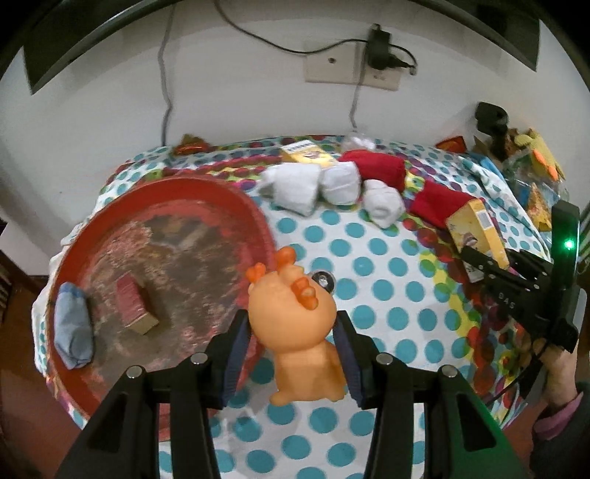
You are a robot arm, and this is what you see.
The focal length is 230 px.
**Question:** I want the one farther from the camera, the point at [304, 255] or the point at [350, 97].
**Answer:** The point at [350, 97].

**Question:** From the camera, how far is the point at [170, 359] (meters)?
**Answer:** 0.180 m.

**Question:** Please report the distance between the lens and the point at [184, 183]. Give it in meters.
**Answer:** 0.283 m.

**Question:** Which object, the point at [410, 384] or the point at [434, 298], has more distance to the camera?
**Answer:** The point at [434, 298].

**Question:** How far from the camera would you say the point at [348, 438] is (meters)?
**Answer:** 0.140 m.

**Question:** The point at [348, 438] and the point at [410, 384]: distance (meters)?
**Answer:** 0.142 m.

